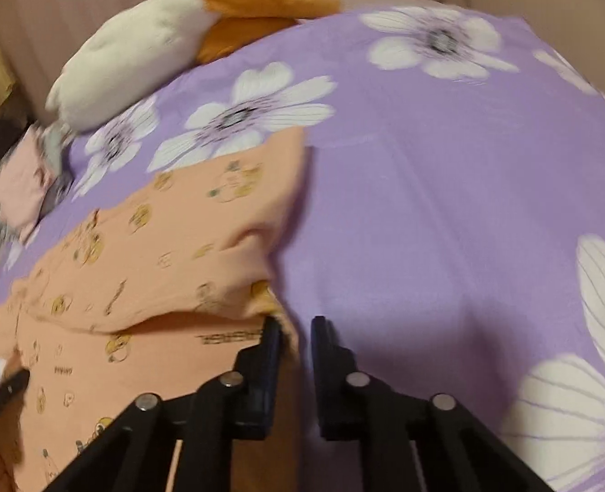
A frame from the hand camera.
What's the depth of the spot at <490, 131> in this frame in centimeters? Format: JSON
Answer:
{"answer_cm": 17}
The spot at <158, 213> is how far from the camera in centimeters? Format: JSON
Answer:
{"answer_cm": 20}
How far away from the viewer does the spot at <165, 106> sit in centimeters? Format: JSON
Answer:
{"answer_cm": 38}
Camera distance of the spot at <440, 217> in centimeters? Format: JSON
Answer:
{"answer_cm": 13}
quick q: the spot at <405, 128> farther from cam than the spot at <264, 106>? Format: JSON
Answer:
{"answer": false}
Are the camera and the spot at <438, 142> separated by more than 33 centimetres? Format: JSON
Answer:
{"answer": false}
